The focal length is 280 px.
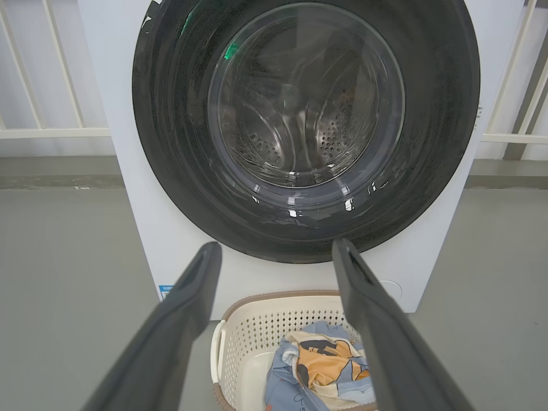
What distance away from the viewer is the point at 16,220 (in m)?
1.04

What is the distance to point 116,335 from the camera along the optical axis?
63.0 cm

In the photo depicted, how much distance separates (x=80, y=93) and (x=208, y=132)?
1.11 meters

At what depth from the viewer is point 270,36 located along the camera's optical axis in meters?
0.39

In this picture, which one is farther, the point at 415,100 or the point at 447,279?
the point at 447,279

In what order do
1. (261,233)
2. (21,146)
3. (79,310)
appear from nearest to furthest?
(261,233) < (79,310) < (21,146)

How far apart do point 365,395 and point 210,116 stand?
0.47 m

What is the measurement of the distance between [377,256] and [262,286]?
0.24 metres

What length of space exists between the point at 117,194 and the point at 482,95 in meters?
1.28

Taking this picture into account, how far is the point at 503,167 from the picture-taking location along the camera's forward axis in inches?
53.69

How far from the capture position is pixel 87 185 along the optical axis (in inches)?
50.33

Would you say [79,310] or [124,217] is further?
[124,217]

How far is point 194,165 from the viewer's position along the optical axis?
0.44 metres

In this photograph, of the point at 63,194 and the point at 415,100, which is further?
the point at 63,194

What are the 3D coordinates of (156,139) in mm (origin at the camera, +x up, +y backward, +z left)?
(95, -413, 171)

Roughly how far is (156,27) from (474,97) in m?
0.43

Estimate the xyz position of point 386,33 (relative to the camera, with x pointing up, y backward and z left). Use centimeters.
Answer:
(22.7, -35.8, -14.9)

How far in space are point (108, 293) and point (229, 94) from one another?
0.62 m

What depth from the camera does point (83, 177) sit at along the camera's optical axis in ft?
4.12

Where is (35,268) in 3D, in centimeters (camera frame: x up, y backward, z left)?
(-18.1, -81.4, 68.0)

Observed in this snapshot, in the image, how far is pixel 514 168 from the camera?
4.422 feet

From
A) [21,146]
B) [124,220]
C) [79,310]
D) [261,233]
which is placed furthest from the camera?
[21,146]

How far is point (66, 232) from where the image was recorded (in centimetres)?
97.6
